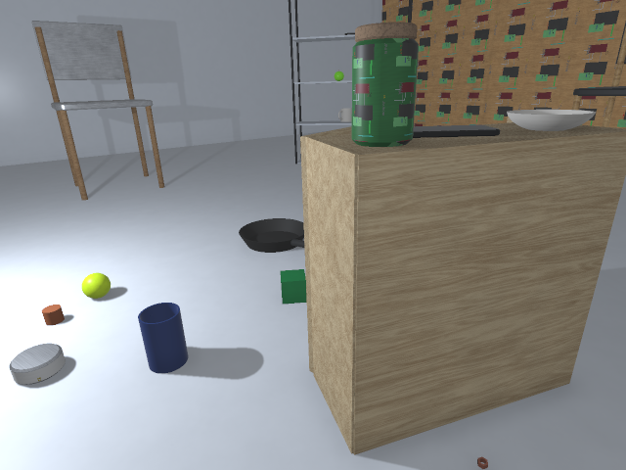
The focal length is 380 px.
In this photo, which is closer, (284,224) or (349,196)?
(349,196)

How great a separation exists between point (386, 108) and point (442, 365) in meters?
0.371

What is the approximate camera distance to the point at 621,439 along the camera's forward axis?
0.575 meters

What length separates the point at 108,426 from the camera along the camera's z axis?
0.623 meters

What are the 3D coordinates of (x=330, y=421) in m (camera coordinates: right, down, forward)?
(0.028, 0.301, 0.620)

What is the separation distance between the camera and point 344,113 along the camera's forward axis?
2.589m

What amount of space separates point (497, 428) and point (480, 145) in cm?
44.2

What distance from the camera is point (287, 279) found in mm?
947

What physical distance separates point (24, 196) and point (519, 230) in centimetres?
237.8

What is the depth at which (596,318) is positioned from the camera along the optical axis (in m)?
0.864

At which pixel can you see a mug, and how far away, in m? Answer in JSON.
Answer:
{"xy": [163, 337], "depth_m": 0.710}

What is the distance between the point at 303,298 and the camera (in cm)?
95.8

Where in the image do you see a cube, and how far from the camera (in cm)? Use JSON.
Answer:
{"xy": [293, 286], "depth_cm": 94.3}

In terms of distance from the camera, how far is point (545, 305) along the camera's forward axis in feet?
1.929

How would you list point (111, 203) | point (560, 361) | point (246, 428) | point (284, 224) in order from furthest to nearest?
point (111, 203)
point (284, 224)
point (560, 361)
point (246, 428)

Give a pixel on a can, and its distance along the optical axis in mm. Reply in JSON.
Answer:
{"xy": [37, 363], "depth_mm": 719}

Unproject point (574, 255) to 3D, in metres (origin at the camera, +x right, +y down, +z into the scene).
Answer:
(0.388, 0.030, 0.570)

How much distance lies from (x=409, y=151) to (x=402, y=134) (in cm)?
3.2

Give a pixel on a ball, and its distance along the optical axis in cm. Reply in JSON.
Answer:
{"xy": [96, 285], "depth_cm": 97.7}

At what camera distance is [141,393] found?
69.0cm

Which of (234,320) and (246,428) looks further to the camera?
(234,320)
